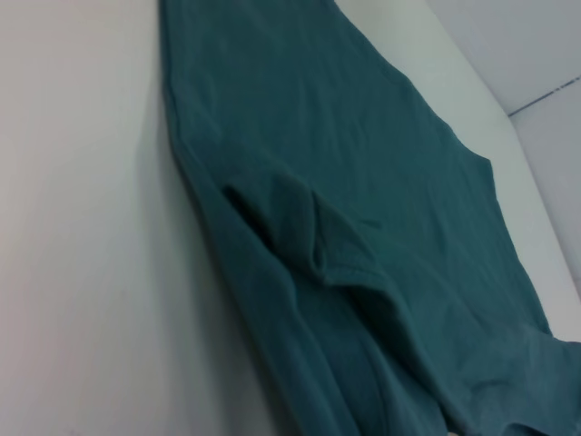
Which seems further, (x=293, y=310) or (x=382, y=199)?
(x=382, y=199)

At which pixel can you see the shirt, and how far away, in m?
[345,182], 0.358 m

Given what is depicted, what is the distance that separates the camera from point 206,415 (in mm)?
188

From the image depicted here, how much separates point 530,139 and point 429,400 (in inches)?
34.31

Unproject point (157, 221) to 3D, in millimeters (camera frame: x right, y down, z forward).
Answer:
(-48, 0, 208)

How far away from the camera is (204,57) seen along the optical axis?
284 millimetres

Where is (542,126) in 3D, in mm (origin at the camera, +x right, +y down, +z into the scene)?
(478, -177, 1036)

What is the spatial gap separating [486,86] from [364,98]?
0.651 m

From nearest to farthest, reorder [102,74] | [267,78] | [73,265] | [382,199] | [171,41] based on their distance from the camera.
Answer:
1. [73,265]
2. [102,74]
3. [171,41]
4. [267,78]
5. [382,199]

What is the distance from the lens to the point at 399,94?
538 mm

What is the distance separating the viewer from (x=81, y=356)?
6.34 inches

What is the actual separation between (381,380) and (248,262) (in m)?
0.087

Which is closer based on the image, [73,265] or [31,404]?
[31,404]

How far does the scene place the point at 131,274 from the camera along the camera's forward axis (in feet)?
0.617

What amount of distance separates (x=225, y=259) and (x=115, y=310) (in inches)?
2.29

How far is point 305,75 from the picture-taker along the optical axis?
0.380m

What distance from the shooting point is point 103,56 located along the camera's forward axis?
225 millimetres

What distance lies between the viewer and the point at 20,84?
0.608 ft
